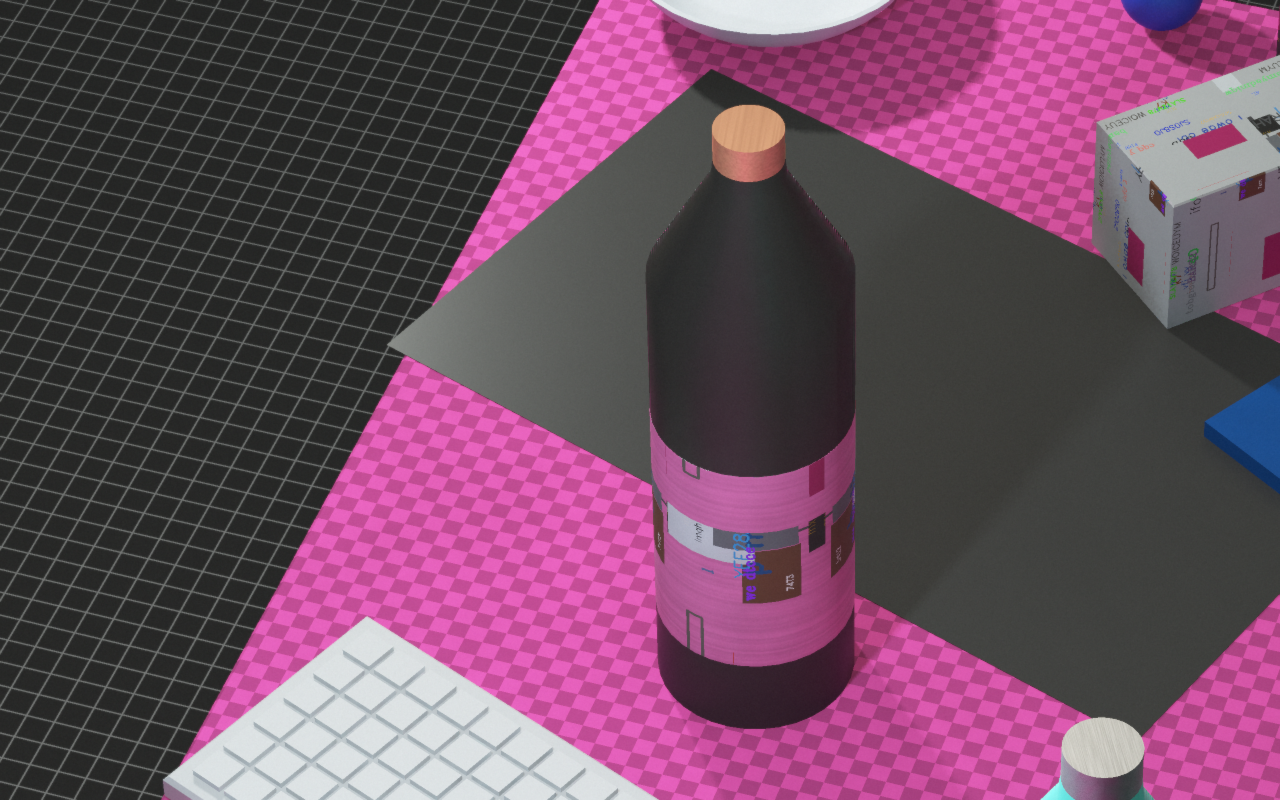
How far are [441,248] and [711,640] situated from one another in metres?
1.662

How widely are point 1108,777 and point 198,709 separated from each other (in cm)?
178.7

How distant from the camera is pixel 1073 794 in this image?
2.042 m

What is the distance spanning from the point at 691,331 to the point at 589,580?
0.253m

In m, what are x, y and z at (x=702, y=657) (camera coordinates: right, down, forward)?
(0.027, 0.113, 2.456)

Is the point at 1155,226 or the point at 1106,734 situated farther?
the point at 1155,226

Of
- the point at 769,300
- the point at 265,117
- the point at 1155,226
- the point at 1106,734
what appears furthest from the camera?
the point at 265,117

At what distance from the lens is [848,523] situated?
242.8cm

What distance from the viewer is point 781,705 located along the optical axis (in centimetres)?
246.9

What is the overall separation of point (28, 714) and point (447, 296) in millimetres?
1143

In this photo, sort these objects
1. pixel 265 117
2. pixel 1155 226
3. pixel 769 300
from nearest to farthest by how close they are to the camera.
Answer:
1. pixel 769 300
2. pixel 1155 226
3. pixel 265 117

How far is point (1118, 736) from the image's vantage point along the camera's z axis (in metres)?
2.044

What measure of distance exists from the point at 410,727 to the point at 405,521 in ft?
0.475

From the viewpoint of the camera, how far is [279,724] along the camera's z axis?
8.080 ft

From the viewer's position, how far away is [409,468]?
2.603 metres

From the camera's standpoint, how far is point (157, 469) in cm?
392.3

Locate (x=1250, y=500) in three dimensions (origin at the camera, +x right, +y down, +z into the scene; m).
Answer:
(0.280, 0.046, 2.573)

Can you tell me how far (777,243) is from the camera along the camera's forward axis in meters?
2.308

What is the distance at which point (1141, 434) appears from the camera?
2.607m

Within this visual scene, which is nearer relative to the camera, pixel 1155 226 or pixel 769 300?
pixel 769 300

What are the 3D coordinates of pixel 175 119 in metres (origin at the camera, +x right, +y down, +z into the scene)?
(-0.347, -0.210, 4.196)

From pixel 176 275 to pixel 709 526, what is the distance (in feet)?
5.638

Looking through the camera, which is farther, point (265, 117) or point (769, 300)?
point (265, 117)
